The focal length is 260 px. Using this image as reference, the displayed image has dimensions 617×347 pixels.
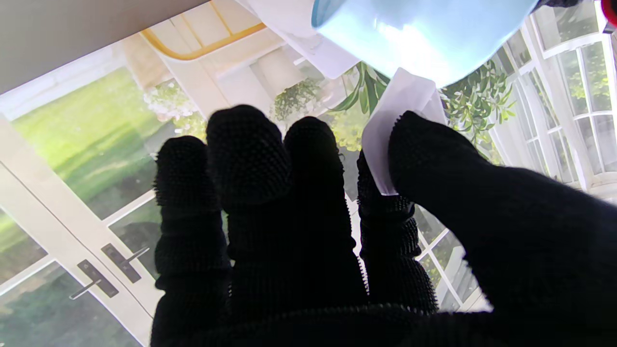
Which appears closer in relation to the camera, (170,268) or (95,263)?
(170,268)

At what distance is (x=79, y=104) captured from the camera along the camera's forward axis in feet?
1.25

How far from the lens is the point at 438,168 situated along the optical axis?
7.1 cm

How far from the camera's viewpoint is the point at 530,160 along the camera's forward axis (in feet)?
2.38

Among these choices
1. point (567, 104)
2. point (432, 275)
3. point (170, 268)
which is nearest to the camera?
point (170, 268)

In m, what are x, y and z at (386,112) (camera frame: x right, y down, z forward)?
(0.027, -0.022, 0.099)

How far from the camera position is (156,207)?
423 millimetres

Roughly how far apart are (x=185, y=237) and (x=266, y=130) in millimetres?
60

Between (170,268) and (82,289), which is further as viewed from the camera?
(82,289)

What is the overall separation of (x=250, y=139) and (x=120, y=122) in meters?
0.43

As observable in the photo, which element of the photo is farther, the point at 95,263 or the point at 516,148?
the point at 516,148

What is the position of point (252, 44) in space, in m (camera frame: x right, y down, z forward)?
(-0.105, -0.216, 0.446)

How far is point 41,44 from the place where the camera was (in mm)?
298

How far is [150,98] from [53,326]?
0.39 meters

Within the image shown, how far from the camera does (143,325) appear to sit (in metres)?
0.44

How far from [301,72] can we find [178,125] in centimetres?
22.4

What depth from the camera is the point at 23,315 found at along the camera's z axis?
1.269 feet

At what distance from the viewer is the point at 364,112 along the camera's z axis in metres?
0.51

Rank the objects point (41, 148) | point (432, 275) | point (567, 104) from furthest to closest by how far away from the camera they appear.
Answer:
point (567, 104) → point (432, 275) → point (41, 148)

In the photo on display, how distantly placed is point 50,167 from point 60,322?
0.24 metres

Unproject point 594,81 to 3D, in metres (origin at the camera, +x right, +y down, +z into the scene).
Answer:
(0.834, -0.268, 0.766)

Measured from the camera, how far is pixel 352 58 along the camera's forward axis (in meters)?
0.50

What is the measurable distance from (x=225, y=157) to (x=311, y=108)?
1.374ft
